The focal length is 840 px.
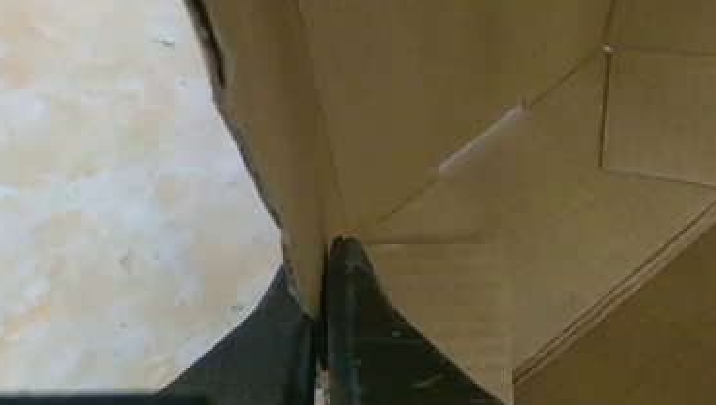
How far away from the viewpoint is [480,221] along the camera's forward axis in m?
0.211

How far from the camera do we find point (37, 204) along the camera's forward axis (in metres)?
0.221

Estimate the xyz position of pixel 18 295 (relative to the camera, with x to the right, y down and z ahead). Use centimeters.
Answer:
(-8.6, 2.3, 21.0)

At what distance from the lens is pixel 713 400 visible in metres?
0.193

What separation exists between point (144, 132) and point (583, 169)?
117 millimetres

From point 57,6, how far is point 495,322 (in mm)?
159

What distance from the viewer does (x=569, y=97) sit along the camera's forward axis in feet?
0.718

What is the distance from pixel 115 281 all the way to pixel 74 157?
3.9 cm

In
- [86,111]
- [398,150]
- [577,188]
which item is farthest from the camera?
[86,111]

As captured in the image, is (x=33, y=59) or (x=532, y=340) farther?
(x=33, y=59)

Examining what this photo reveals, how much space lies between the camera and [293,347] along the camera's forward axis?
97mm

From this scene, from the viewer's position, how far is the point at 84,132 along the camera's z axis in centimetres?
23.0

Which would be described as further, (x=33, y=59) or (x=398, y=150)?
(x=33, y=59)

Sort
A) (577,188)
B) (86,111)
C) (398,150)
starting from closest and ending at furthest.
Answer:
(398,150) → (577,188) → (86,111)

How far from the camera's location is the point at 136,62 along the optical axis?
239mm

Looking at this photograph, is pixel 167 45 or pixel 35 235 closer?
pixel 35 235

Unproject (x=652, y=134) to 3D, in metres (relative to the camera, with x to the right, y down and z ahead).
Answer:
(0.075, -0.017, 0.214)

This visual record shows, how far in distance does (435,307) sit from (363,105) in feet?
0.192

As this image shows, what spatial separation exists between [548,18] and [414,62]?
0.041 meters

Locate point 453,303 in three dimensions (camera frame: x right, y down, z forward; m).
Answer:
(0.022, 0.024, 0.202)

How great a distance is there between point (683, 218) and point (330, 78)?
107 millimetres

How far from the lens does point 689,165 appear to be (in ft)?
0.698

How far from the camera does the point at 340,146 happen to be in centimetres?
17.4
